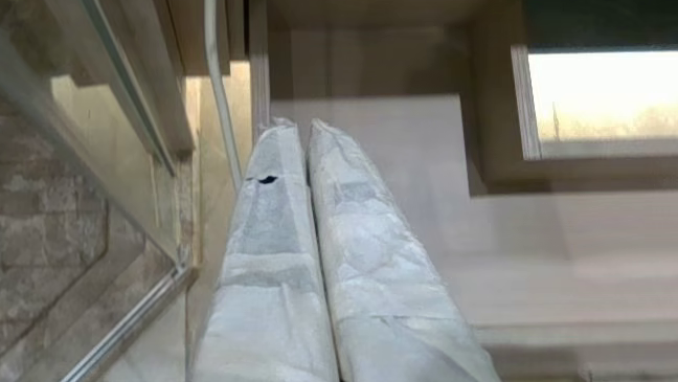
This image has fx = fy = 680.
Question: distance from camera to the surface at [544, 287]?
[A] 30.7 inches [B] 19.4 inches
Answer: A

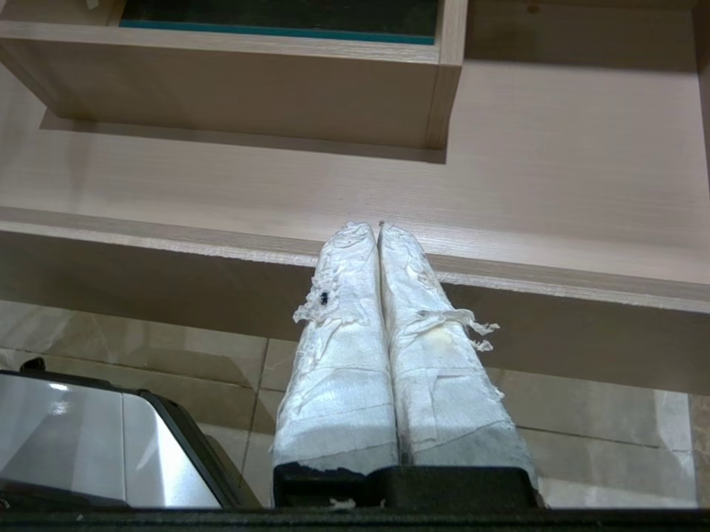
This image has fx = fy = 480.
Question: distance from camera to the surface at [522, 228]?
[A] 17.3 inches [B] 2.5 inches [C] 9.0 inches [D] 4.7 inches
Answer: A

